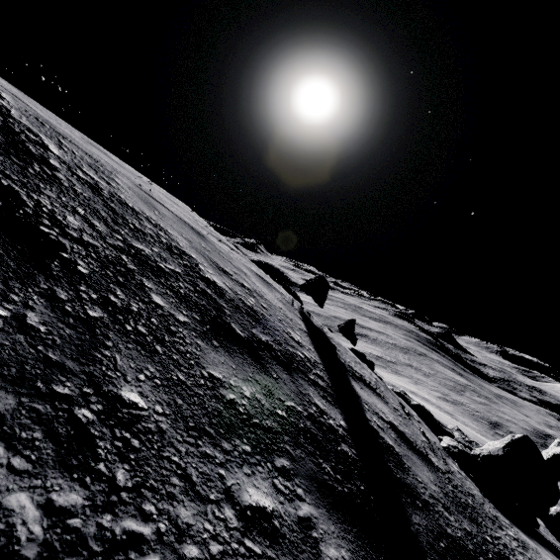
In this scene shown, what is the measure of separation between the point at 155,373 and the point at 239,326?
1084 millimetres

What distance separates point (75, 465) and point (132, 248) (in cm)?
148

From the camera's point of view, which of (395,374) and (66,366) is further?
(395,374)

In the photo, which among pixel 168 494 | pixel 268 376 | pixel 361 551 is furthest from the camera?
pixel 268 376

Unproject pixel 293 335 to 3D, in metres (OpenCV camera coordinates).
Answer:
(0.14, 0.60, 3.38)

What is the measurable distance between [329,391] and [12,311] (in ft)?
7.57

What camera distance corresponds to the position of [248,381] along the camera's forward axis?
72.0 inches

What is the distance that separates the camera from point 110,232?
2.02 m

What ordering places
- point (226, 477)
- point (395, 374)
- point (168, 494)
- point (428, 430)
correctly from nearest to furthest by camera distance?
point (168, 494)
point (226, 477)
point (428, 430)
point (395, 374)

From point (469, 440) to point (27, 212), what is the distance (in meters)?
7.49

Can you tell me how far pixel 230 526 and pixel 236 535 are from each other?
33 millimetres

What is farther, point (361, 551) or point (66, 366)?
point (361, 551)

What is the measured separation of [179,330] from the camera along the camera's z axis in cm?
170

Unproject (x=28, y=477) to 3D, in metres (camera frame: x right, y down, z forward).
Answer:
(-0.58, 0.45, 0.73)

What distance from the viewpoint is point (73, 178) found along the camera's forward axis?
2.26m

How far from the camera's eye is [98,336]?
1.23 metres

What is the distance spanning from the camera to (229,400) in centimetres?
154

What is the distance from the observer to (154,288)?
6.14 feet

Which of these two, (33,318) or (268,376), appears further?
(268,376)

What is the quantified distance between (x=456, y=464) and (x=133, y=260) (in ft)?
16.8

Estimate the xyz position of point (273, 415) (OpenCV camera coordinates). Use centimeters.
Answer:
(-4, 74, 174)

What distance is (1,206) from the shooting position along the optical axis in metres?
1.42

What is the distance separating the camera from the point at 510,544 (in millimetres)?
3014
